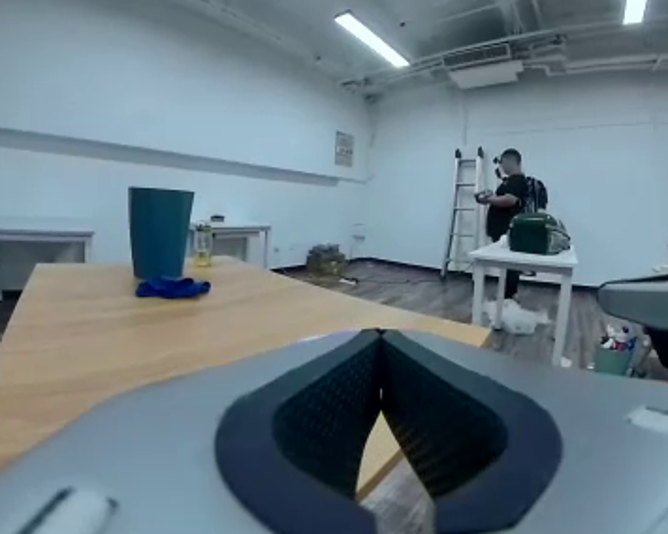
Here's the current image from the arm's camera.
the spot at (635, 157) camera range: 2.1 metres
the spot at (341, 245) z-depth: 4.8 metres
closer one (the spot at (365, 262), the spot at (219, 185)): the spot at (219, 185)
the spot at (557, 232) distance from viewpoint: 1.4 metres
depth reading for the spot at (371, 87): 4.0 metres
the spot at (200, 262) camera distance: 1.1 metres
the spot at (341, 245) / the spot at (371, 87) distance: 2.7 metres
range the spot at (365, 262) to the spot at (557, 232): 3.7 metres
